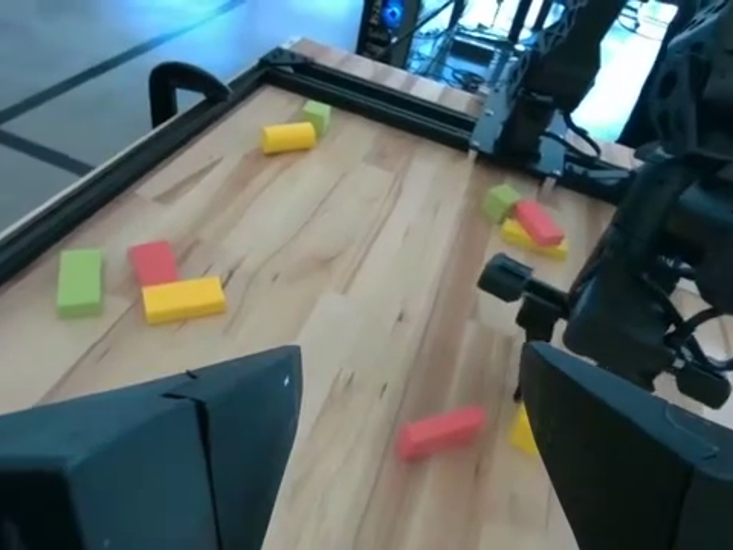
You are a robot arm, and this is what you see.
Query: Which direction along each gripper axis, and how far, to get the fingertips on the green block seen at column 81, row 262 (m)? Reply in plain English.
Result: Move 0.243m left, 0.067m down and 0.283m forward.
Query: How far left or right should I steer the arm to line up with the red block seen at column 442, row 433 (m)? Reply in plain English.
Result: Looks like 0.041m right.
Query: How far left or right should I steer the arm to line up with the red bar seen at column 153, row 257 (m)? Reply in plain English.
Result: Looks like 0.190m left.
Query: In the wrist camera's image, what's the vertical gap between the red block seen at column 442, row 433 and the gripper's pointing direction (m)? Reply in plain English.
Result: 0.161m down in the wrist view.
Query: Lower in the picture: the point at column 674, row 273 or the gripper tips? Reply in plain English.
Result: The gripper tips are lower in the picture.
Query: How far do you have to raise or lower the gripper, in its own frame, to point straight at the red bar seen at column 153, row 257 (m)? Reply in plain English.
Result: It's 0.068m down.
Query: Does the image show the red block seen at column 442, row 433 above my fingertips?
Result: No.
